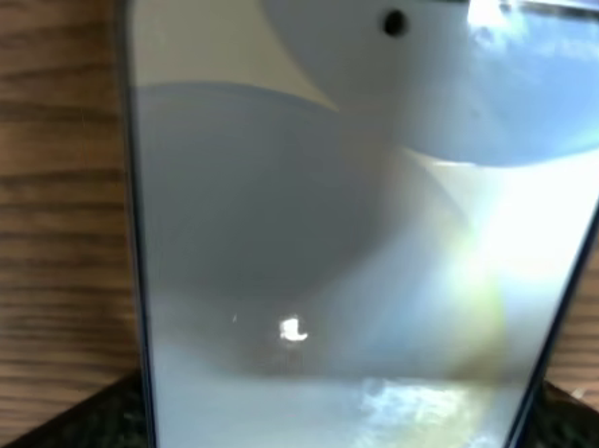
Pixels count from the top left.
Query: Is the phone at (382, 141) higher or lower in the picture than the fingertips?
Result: Higher.
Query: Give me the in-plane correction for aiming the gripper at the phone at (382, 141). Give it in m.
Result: Right: 0.01 m; up: 0.06 m.
